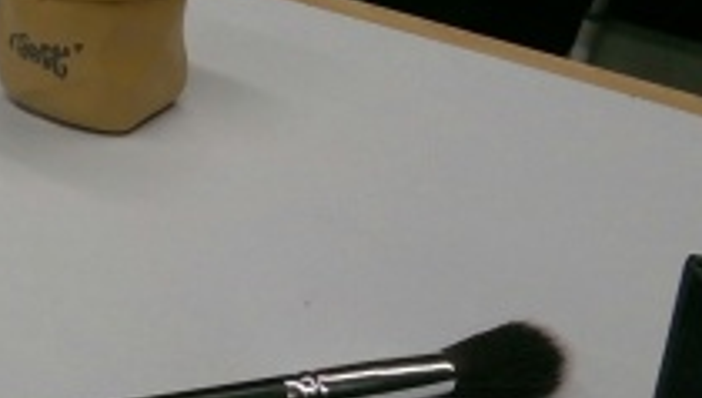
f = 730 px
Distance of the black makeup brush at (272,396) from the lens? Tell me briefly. 17.9 centimeters from the camera.
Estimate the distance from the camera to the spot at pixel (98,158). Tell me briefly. 28.4 centimeters from the camera.
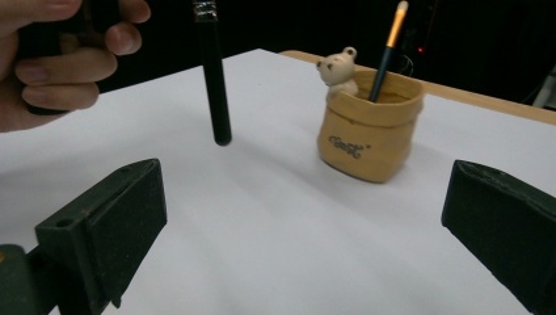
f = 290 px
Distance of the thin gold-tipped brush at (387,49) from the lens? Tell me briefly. 25.1 centimeters from the camera.
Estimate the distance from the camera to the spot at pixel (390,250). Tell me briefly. 19.5 centimeters from the camera.
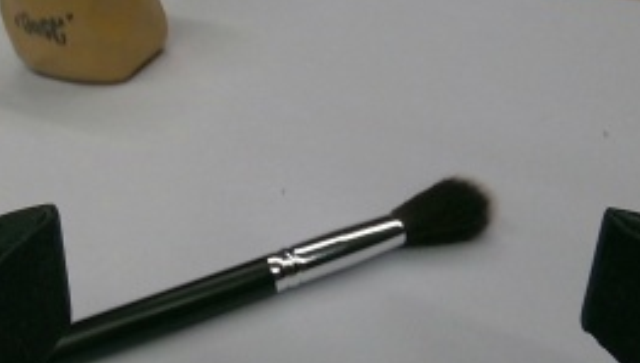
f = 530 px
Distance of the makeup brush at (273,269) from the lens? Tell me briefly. 16.2 centimeters from the camera.
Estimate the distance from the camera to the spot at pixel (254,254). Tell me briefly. 18.2 centimeters from the camera.
